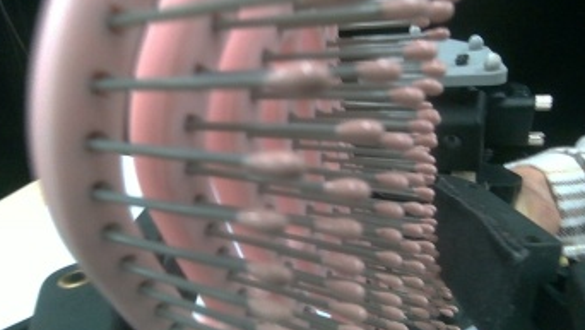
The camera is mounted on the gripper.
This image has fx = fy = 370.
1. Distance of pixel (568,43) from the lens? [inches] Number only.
20.9
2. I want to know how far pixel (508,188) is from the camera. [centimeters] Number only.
16.3
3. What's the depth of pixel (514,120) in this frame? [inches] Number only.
5.9
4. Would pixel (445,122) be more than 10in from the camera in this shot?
No
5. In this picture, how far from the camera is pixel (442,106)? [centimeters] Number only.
15.3
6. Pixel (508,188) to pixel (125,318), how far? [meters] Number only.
0.159
